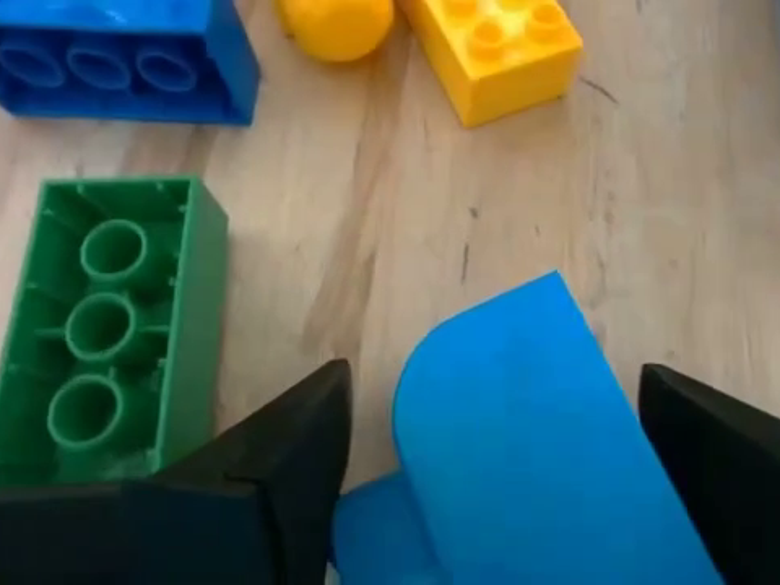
The lateral move that lines the hand up with the green brick at (96,325) is 7.4 cm left.
The green brick at (96,325) appears at a camera distance of 9.2 cm.
